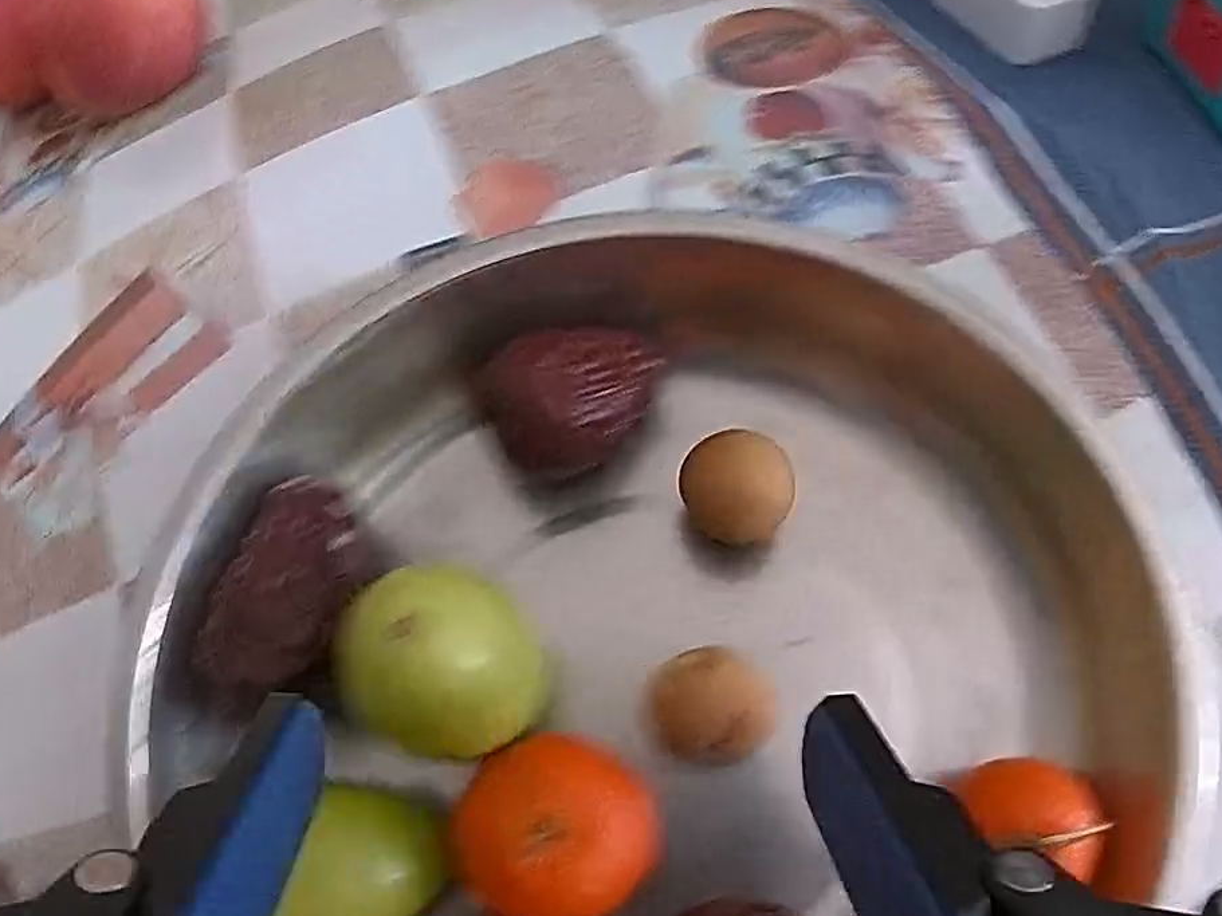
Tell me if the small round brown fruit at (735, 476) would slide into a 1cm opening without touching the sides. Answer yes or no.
No.
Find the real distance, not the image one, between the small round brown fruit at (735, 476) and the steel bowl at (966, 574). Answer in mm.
The real-world distance between the small round brown fruit at (735, 476) and the steel bowl at (966, 574) is approximately 59mm.
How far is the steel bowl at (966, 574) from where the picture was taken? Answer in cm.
The camera sees the steel bowl at (966, 574) at a depth of 16.8cm.
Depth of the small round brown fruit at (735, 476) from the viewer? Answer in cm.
From where the picture was taken, the small round brown fruit at (735, 476) is about 16.9cm away.
